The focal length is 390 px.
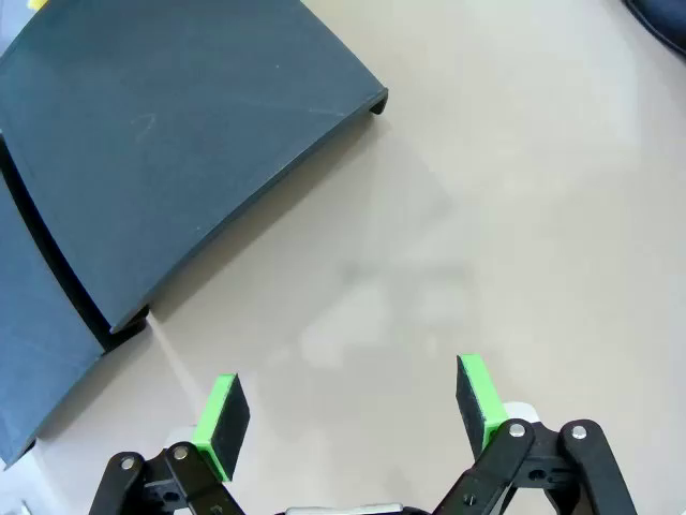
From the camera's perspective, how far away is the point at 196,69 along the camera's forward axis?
196 mm

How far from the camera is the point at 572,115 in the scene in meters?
0.235

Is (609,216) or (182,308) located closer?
(609,216)

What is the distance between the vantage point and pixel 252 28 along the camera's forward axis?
193mm

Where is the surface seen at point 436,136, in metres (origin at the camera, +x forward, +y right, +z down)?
(0.250, 0.063, -0.086)

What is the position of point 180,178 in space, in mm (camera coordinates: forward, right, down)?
(201, -91, -48)

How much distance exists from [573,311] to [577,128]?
130mm

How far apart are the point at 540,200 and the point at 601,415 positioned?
0.155 m

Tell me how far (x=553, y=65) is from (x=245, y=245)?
0.268 m

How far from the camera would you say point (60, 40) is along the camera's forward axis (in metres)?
0.190

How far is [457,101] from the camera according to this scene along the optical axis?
0.250 metres

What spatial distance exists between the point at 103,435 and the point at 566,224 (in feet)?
1.326

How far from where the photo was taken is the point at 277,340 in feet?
0.837

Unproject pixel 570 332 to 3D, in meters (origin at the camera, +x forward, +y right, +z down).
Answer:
(0.223, 0.149, 0.044)

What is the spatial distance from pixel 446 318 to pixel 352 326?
0.060 m

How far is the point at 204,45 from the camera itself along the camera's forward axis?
0.194m

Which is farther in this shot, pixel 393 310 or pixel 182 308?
pixel 182 308

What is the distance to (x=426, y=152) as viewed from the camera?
0.250 m

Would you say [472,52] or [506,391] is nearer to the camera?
[506,391]

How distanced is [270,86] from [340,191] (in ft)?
0.287

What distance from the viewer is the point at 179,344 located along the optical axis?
0.268 metres
